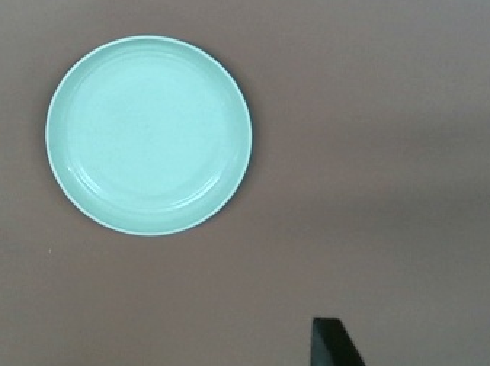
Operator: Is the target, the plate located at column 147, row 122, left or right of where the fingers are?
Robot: left
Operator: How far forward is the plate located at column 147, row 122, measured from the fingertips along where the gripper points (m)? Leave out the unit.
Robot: 0.402
